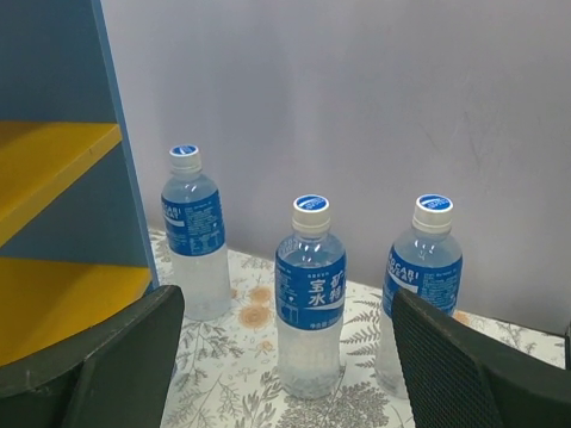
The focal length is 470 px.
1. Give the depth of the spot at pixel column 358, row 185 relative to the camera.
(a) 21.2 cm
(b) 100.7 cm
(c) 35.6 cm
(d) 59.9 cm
d
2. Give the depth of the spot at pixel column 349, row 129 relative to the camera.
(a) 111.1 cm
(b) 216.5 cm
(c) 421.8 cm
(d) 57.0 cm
d
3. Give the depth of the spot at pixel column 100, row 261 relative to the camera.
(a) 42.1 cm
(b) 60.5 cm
a
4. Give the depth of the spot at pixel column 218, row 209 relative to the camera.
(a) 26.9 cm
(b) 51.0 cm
b
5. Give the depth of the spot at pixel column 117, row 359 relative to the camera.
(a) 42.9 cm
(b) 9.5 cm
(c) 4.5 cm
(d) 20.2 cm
b
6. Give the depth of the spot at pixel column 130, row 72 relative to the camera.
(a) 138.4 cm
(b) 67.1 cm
b
